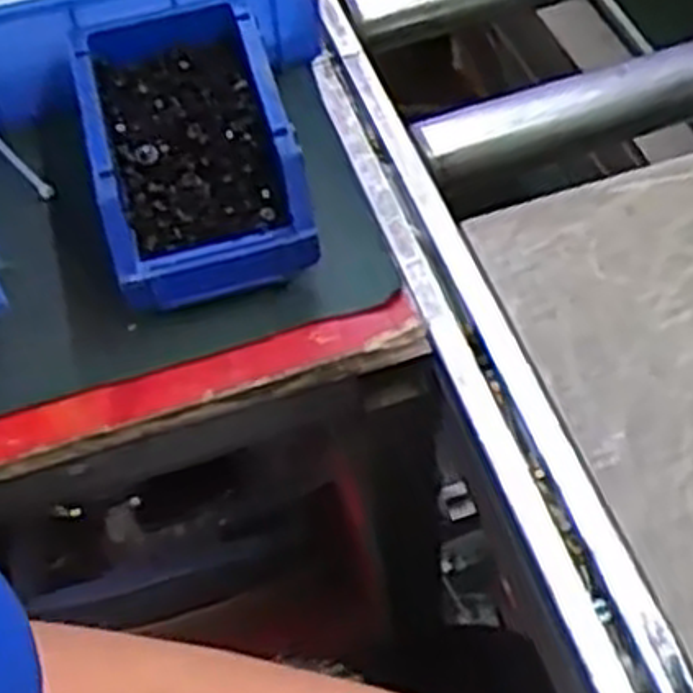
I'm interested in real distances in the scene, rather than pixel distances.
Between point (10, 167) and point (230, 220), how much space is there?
0.152 metres

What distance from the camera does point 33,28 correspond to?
617 millimetres

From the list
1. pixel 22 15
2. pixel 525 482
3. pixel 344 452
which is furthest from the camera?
pixel 344 452

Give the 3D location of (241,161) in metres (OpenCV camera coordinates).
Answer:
(-0.054, -0.095, 0.587)

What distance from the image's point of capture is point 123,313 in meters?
0.597

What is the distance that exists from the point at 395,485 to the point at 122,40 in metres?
0.359

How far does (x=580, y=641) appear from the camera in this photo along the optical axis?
1.668ft

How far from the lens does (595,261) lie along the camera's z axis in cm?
61.8

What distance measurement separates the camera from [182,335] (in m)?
0.585

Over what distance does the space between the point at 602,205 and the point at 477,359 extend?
124 millimetres

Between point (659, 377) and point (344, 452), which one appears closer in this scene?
point (659, 377)

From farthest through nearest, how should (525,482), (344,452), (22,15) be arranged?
(344,452)
(22,15)
(525,482)

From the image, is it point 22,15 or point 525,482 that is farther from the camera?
point 22,15

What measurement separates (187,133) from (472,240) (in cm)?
16.8

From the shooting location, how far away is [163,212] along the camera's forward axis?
0.593 meters

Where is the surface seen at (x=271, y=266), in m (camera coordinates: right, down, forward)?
(-0.038, -0.040, 0.577)

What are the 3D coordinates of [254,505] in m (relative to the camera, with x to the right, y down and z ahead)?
(-0.065, 0.111, 0.828)

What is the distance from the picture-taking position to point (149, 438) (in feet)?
1.889

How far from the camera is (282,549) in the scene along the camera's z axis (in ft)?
2.761

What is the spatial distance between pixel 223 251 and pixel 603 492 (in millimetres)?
214

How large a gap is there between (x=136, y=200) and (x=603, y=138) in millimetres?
311

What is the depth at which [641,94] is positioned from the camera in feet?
2.383
